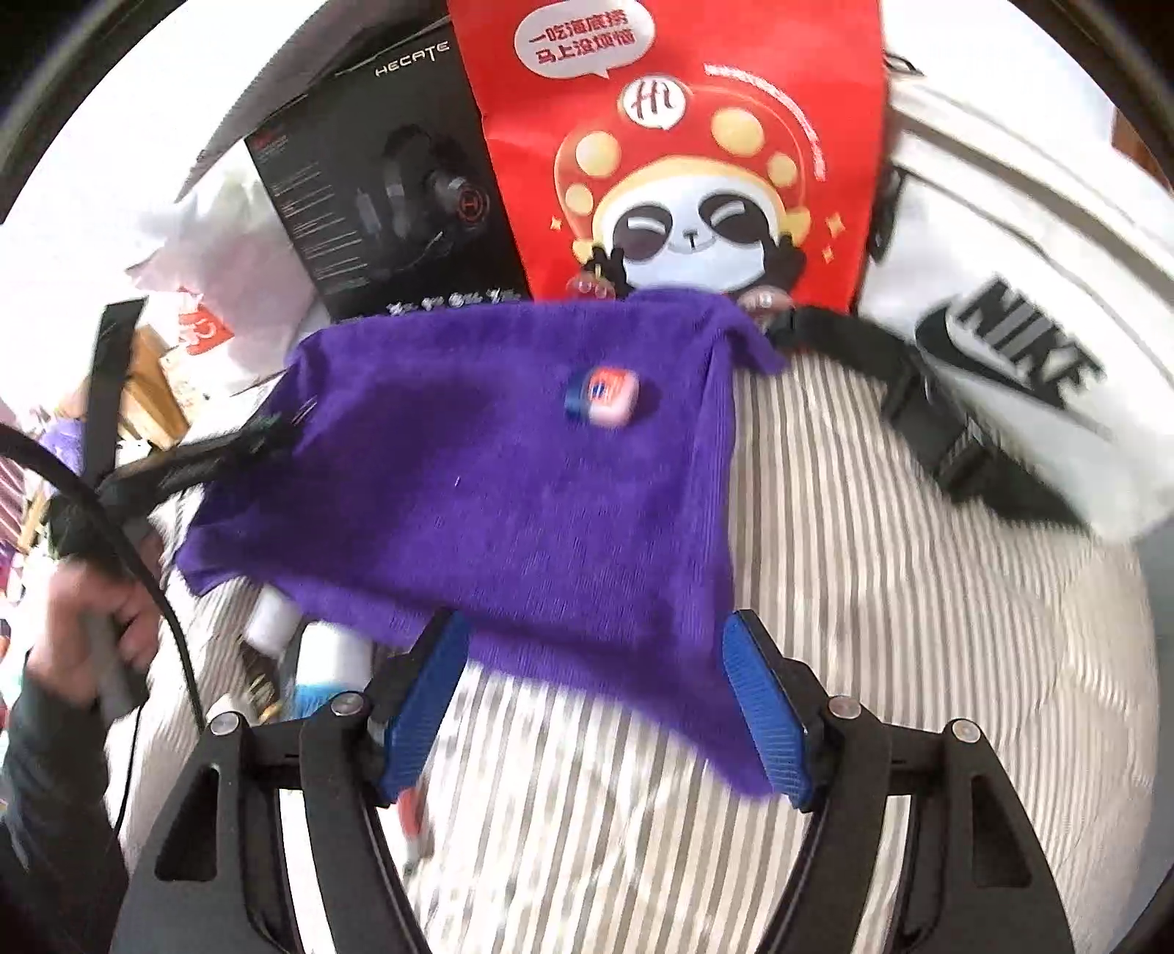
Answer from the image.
Distance from the purple towel at pixel <442, 478> to the red panda bag at pixel <706, 140>?
0.242 metres.
If I'm looking through this camera, how far away is the red panda bag?
0.182 metres.
What's the actual width across the pink highlighter?
0.037 metres.
What's the camera depth reading for the pink highlighter?
0.232 metres.
